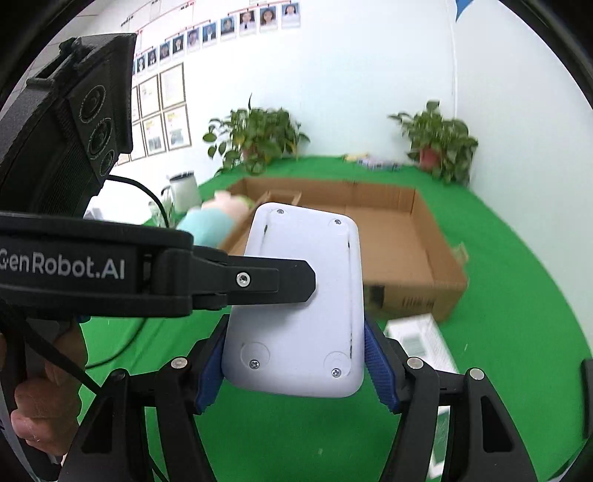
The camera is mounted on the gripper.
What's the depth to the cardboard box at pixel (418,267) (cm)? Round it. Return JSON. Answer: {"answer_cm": 39}
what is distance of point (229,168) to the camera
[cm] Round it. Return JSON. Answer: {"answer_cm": 114}
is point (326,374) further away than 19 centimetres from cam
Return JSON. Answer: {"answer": false}
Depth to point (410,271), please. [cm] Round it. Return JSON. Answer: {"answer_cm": 38}
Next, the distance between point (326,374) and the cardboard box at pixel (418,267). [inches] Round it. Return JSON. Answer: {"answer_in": 15}
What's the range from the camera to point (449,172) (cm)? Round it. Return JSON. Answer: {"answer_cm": 90}
